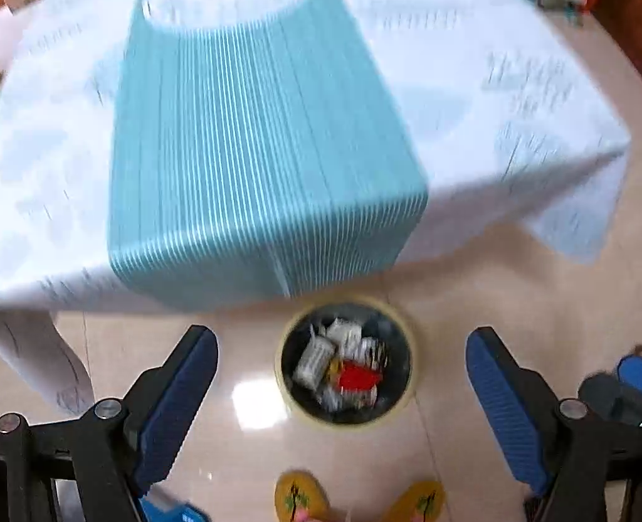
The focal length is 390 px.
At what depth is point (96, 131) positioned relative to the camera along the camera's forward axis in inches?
12.29

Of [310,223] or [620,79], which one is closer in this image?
[310,223]

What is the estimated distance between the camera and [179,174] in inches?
11.59

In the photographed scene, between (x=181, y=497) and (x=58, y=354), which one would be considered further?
(x=181, y=497)

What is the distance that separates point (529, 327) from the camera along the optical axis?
950 millimetres

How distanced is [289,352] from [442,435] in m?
0.46

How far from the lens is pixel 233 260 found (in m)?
0.30

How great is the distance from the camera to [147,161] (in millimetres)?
299

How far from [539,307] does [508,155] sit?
84.0cm

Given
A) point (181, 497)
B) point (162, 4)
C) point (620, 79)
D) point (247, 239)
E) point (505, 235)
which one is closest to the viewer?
point (247, 239)

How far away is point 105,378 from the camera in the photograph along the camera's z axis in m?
0.92

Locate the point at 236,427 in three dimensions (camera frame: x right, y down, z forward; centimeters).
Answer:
(-21.6, 42.2, 89.6)

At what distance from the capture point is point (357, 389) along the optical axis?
795mm

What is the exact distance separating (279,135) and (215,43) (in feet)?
0.49

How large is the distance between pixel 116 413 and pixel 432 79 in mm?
358

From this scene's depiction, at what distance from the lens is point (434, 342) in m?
0.95

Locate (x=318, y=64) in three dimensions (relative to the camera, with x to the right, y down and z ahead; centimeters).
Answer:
(-0.4, -18.5, 33.3)

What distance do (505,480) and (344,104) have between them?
100.0 centimetres

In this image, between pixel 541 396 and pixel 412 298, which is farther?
pixel 412 298

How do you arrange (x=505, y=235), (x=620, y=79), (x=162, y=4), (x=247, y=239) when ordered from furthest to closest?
1. (x=620, y=79)
2. (x=505, y=235)
3. (x=162, y=4)
4. (x=247, y=239)

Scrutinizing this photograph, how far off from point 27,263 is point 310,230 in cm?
25.8

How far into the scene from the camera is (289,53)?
33.8cm

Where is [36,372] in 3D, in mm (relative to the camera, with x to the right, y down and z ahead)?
(-352, 146, 367)
